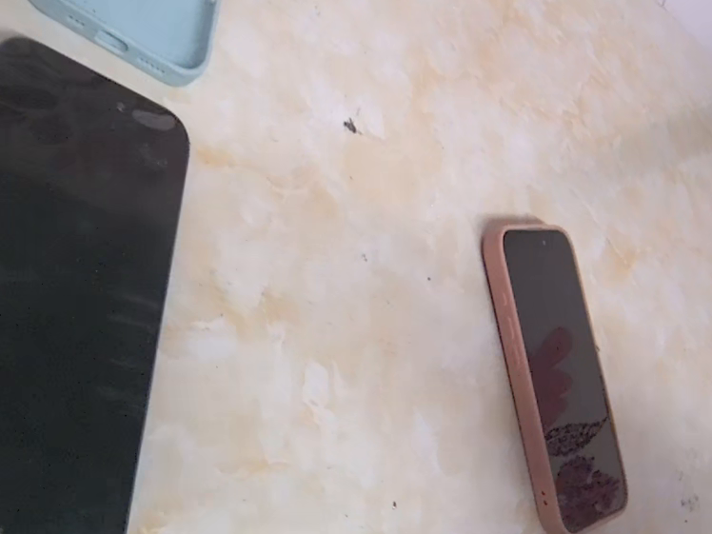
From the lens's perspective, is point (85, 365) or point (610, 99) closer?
point (85, 365)

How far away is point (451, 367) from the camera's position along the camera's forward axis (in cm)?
31.8

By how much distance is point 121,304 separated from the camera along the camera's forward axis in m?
0.192

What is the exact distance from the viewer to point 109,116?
205mm

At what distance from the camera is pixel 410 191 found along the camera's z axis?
330 millimetres

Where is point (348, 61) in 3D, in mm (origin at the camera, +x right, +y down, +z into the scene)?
(-7, -91, 320)

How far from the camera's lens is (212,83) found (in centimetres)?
25.5

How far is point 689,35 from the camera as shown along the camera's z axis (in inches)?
27.33

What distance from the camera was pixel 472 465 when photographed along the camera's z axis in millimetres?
312

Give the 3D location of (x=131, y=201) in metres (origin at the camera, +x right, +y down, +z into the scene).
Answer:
(-0.075, -0.021, 0.204)

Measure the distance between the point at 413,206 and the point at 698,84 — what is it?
0.455 m

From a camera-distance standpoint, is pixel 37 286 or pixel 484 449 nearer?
pixel 37 286

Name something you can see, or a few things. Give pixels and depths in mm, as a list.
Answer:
- pink case [556,380]: 359 mm
- bare black phone [29,311]: 170 mm

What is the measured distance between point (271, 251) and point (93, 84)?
90 millimetres

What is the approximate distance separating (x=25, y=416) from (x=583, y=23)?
482 mm

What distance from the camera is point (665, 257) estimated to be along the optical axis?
52.8 centimetres

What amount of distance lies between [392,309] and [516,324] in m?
0.079

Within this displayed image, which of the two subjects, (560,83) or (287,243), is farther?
(560,83)
